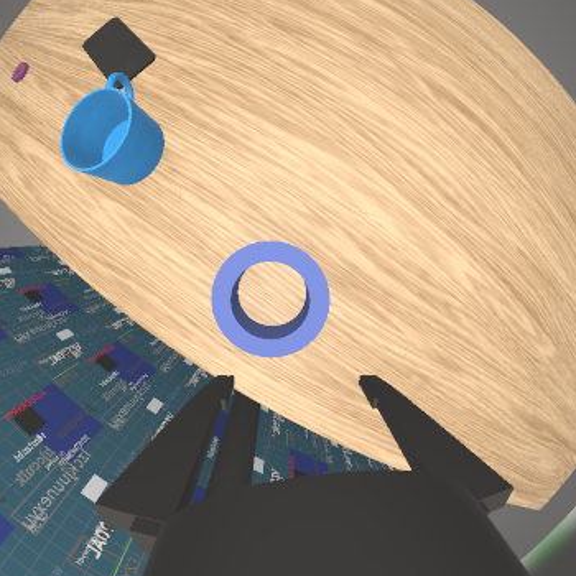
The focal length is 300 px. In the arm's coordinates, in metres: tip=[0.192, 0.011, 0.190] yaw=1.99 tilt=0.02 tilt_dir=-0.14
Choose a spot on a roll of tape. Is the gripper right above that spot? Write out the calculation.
Roll of tape: at (262, 333)
Going straight down, the gripper lands at: (290, 309)
Error right in the image ≈ -0.028 m
Error up in the image ≈ -0.019 m
Image right, in the arm's axes = (cos(yaw), sin(yaw)) = (cos(1.99), sin(1.99)) = (-0.407, 0.913)
Image up, in the arm's axes = (-sin(yaw), cos(yaw)) = (-0.913, -0.407)
Move = error right × image right + error up × image up = -0.028 × (-0.407, 0.913) + (-0.019) × (-0.913, -0.407) = (0.029, -0.018) m
New position = tip + move = (0.192, 0.011) + (0.029, -0.018) = (0.221, -0.007) m
Length of the move = √(0.029² + (-0.018)²) = 0.034 m
Lined up (within 0.02 m)? 0.034 ≥ 0.02, so no
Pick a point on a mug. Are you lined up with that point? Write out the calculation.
Mug: at (104, 132)
Going straight down, the gripper lands at: (290, 309)
Error right in the image ≈ -0.233 m
Error up in the image ≈ 0.212 m
Image right, in the arm's axes = (cos(yaw), sin(yaw)) = (cos(1.99), sin(1.99)) = (-0.407, 0.913)
Image up, in the arm's axes = (-sin(yaw), cos(yaw)) = (-0.913, -0.407)
Move = error right × image right + error up × image up = -0.233 × (-0.407, 0.913) + 0.212 × (-0.913, -0.407) = (-0.099, -0.299) m
New position = tip + move = (0.192, 0.011) + (-0.099, -0.299) = (0.093, -0.288) m
Length of the move = √((-0.099)² + (-0.299)²) = 0.315 m
Lined up (within 0.02 m)? 0.315 ≥ 0.02, so no
